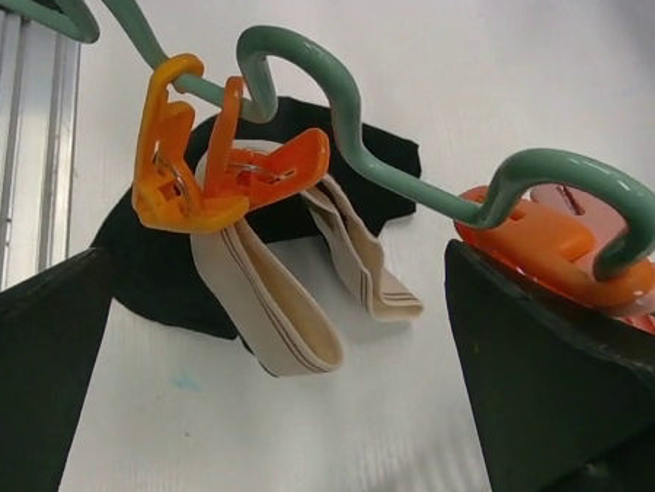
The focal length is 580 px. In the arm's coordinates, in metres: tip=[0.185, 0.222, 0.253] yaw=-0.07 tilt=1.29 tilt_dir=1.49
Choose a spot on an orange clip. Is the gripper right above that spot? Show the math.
Orange clip: pixel (169, 201)
Where the gripper would land: (278, 365)
Gap right in the image: about -0.030 m
Gap up in the image: about 0.019 m
Image right, in the arm's axes = (cos(yaw), sin(yaw)) = (cos(-0.07), sin(-0.07)) = (0.998, -0.070)
Image up, in the arm's axes = (-sin(yaw), cos(yaw)) = (0.070, 0.998)
Move = gap right * image right + gap up * image up = -0.030 * (0.998, -0.070) + 0.019 * (0.070, 0.998) = (-0.029, 0.021) m
Goal = tip + move = (0.185, 0.222) + (-0.029, 0.021) = (0.156, 0.243) m
Length of the move = sqrt((-0.029)^2 + 0.021^2) = 0.036 m
Lined up (within 0.02 m)? 0.036 >= 0.02, so no
